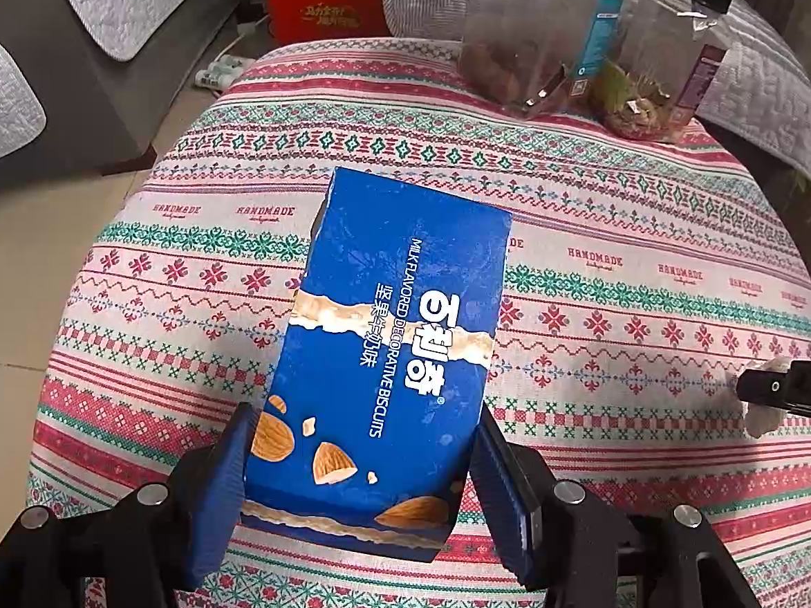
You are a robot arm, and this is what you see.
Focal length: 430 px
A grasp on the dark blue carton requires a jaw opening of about 0.051 m.
